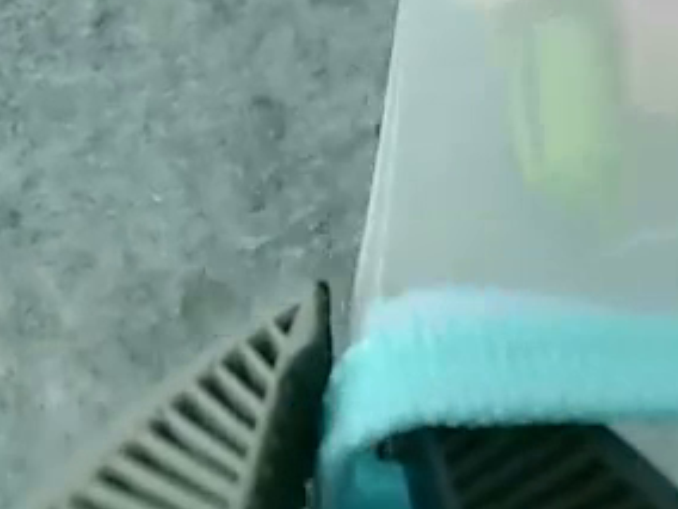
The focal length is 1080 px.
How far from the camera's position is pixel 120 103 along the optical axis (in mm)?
250

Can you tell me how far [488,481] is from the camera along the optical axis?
96 mm

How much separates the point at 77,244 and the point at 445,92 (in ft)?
0.277

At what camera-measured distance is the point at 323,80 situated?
243mm

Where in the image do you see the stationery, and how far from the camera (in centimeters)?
(602, 39), 22.3 centimeters

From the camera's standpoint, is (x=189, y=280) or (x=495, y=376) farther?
(x=189, y=280)

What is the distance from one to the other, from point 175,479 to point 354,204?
134 millimetres

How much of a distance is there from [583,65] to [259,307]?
84 mm

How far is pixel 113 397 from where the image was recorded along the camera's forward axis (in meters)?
0.220

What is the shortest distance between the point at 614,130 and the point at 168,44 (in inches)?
4.22

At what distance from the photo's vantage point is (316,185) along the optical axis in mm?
232

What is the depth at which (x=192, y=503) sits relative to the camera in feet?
0.312

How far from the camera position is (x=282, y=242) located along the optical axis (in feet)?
0.747

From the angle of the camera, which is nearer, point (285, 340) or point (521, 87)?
point (285, 340)

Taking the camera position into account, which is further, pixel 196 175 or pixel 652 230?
pixel 196 175

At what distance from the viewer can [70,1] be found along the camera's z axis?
0.266 metres

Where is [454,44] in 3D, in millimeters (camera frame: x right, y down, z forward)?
(25, -46, 230)

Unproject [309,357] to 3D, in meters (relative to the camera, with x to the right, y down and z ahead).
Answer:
(-0.003, 0.011, 0.118)
